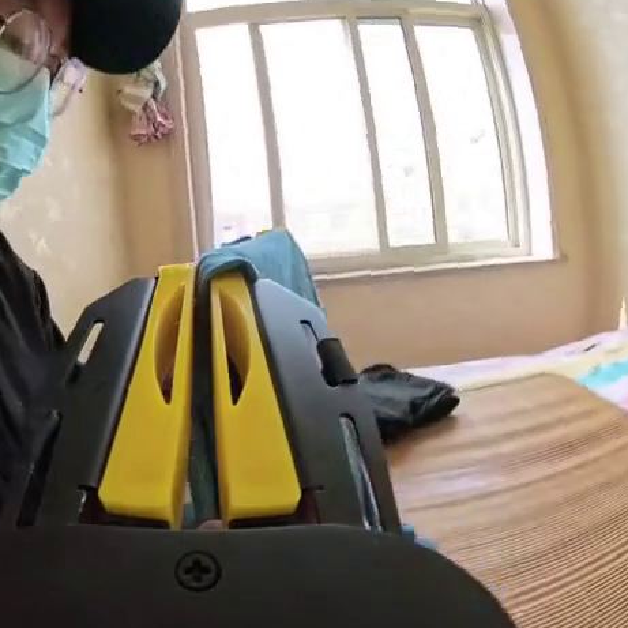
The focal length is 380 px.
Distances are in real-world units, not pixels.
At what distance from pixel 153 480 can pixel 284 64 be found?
2148 mm

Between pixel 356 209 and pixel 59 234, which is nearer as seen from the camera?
pixel 59 234

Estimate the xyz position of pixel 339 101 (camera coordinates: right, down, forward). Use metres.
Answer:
(0.185, -1.075, 1.822)

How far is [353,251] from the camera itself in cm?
193.2

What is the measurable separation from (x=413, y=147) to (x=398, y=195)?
0.886 feet

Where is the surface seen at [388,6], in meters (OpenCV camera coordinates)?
(0.542, -1.658, 1.744)

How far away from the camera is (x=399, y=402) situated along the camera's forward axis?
3.433 feet

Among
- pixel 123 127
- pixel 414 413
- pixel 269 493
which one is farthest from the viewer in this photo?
pixel 123 127

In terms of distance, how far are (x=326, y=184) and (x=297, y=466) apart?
192.9 centimetres

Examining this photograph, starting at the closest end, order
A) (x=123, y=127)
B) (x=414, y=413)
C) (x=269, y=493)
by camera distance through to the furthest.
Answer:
(x=269, y=493), (x=414, y=413), (x=123, y=127)

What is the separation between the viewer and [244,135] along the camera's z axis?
1.79 m

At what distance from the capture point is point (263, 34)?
1708 mm

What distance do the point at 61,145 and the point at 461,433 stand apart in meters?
1.69

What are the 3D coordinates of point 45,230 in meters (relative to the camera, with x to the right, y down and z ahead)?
(-0.954, -0.295, 1.121)

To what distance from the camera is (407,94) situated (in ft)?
6.08

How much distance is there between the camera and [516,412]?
1.08m

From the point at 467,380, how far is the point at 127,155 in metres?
1.80

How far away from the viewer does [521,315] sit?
6.161ft

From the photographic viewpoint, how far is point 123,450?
63mm

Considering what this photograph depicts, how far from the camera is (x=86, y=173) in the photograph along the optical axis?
4.442 feet

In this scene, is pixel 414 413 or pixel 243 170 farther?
pixel 243 170

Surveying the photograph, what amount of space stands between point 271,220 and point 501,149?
1350 mm

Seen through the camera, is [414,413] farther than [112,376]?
Yes
